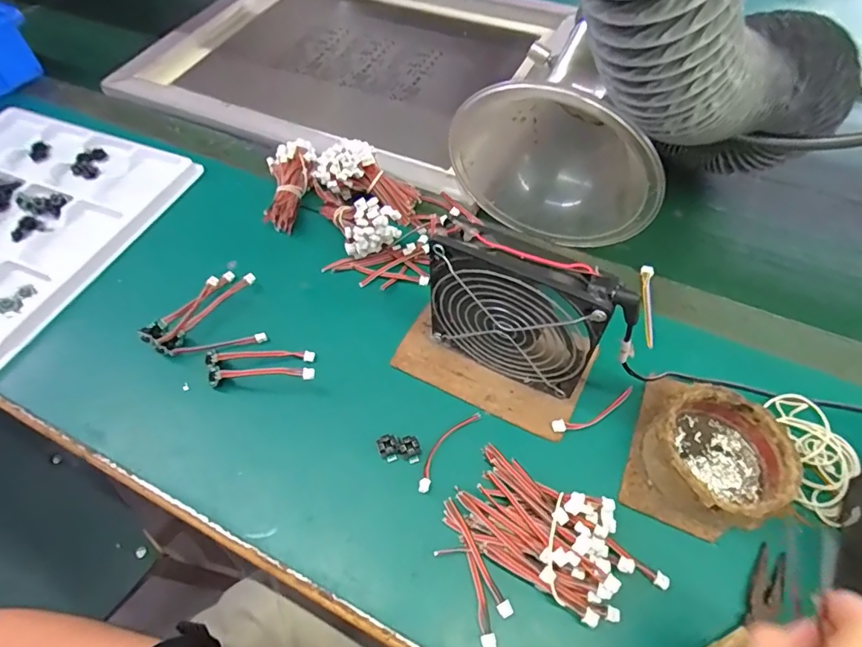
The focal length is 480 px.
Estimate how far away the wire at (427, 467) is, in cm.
34.9
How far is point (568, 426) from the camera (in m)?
0.358
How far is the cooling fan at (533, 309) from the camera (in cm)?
33.8
